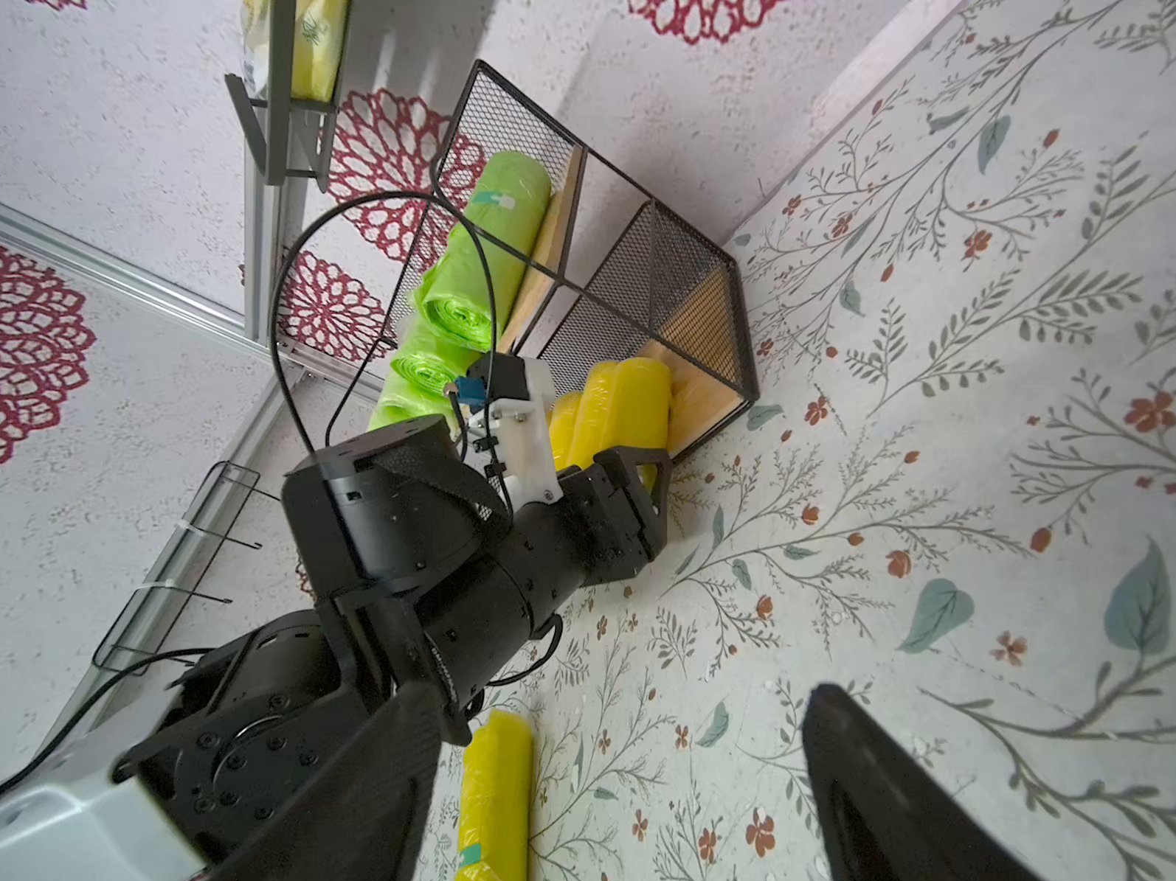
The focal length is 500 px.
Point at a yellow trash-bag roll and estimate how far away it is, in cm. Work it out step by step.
Position in the image: (495, 803)
Edges: (461, 796), (529, 799)
Size in the image = sqrt((529 - 461)**2 + (799 - 796)**2) = 68 px
True size ~ 5.2 cm
Distance from the camera = focal length * true size / size in the image = 500 * 5.2 / 68 = 38.2 cm
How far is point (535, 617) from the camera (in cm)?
25.0
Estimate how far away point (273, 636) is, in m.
0.207
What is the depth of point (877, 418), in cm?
25.7
